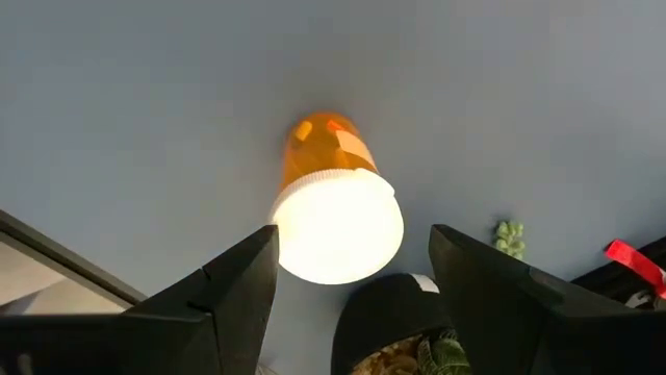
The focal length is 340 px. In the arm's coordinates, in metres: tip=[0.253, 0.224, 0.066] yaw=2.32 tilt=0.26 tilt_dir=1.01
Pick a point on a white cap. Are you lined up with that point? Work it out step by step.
White cap: at (336, 217)
Where the gripper would land: (362, 236)
Offset right in the image ≈ -0.009 m
Offset up in the image ≈ 0.010 m
Image right, in the arm's axes = (cos(yaw), sin(yaw)) = (cos(2.32), sin(2.32)) = (-0.681, 0.732)
Image up, in the arm's axes = (-sin(yaw), cos(yaw)) = (-0.732, -0.681)
Move = offset right × image right + offset up × image up = -0.009 × (-0.681, 0.732) + 0.010 × (-0.732, -0.681) = (-0.001, -0.013) m
Goal = tip + move = (0.253, 0.224) + (-0.001, -0.013) = (0.252, 0.211) m
Length of the move = √((-0.001)² + (-0.013)²) = 0.013 m
Lined up (within 0.02 m)? 0.013 < 0.02, so yes
